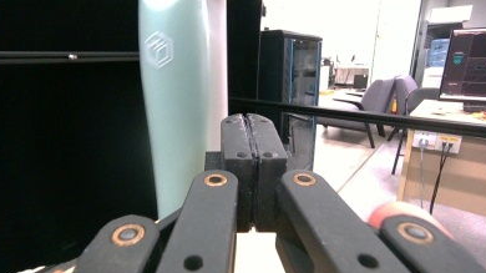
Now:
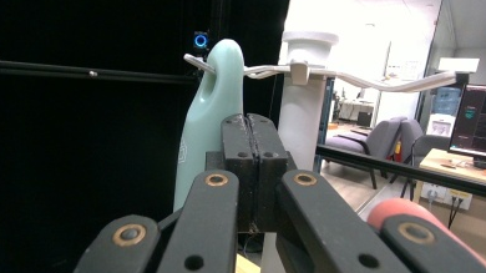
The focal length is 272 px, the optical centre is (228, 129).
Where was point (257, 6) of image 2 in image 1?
out of view
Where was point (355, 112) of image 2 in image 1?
[351, 76]
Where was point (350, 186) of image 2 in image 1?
[349, 148]
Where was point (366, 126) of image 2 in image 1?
[363, 88]
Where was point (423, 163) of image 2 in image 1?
[415, 114]
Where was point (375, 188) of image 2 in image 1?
[373, 147]
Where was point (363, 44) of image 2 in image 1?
[352, 3]
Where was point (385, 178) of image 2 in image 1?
[383, 137]
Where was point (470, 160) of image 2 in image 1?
[460, 105]
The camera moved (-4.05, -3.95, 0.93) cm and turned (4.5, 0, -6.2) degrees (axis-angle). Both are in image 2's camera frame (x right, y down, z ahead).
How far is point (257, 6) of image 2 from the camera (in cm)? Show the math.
Match in image 1: out of view, so can't triangulate
Depth by eye ≈ 132.5 cm
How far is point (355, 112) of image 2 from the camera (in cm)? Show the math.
Match in image 1: (351, 76)
Lens distortion: small
Without the rotation = (351, 76) rotated by (-4.5, 0, 6.2) degrees = (354, 111)
Shift in x = 354 - 355 = -1 px, too small to triangulate
Depth by eye ≈ 449.8 cm
